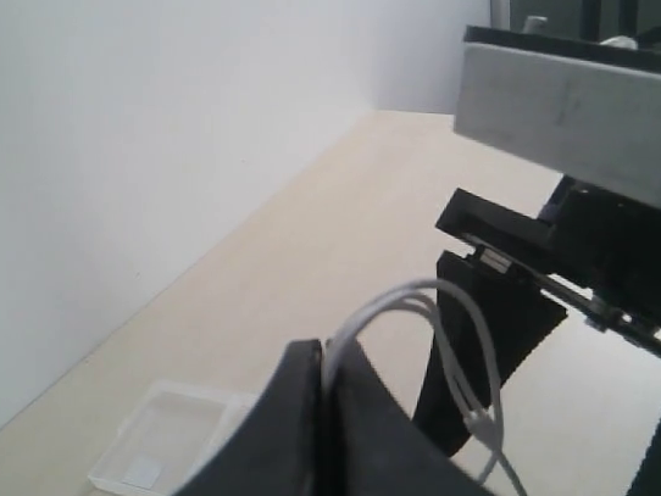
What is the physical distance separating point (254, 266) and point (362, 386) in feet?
2.137

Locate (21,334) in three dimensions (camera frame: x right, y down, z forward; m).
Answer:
(-0.304, 0.085, 0.593)

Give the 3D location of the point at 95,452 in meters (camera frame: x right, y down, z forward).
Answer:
(-0.214, 0.186, 0.555)

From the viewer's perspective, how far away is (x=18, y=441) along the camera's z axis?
583mm

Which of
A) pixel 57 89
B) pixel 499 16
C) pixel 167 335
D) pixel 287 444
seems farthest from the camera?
pixel 499 16

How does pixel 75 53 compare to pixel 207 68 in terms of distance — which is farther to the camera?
pixel 207 68

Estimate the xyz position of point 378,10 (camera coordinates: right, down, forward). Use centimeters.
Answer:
(7.9, -38.8, 97.1)

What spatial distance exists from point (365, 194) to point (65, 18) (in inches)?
16.82

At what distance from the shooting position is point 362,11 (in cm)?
93.7

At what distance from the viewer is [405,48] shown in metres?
1.072

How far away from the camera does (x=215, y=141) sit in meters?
0.743

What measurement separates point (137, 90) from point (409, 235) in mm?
352

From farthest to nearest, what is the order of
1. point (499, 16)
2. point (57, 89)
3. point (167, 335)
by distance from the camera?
point (499, 16) → point (167, 335) → point (57, 89)

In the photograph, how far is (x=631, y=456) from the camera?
458 millimetres

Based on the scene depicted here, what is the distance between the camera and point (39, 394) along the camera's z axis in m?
0.627

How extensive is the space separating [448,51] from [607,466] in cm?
93.9

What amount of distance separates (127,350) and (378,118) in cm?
57.0

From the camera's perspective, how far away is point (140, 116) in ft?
2.108

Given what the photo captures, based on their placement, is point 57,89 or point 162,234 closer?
point 57,89

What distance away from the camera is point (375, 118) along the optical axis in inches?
39.90

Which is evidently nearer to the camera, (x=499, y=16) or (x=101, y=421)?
(x=101, y=421)

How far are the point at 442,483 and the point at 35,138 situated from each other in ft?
1.894

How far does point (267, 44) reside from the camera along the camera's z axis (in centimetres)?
77.7
